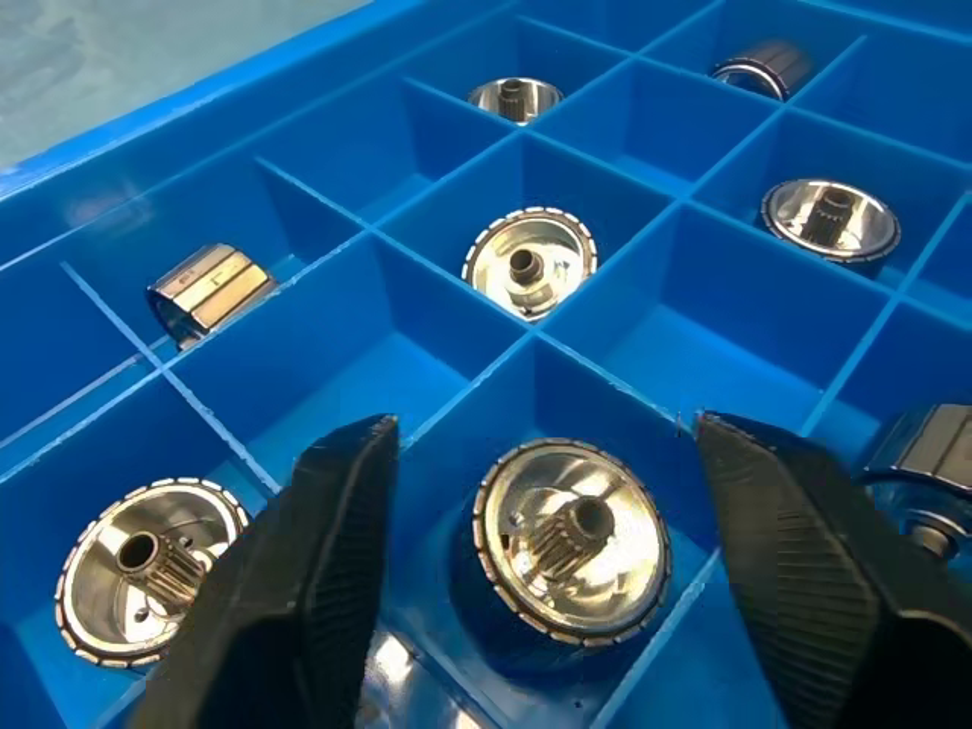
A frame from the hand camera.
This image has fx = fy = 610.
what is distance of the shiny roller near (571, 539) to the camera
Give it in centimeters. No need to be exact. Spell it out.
Ten centimetres
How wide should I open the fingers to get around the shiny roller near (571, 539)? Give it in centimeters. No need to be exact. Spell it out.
Four centimetres
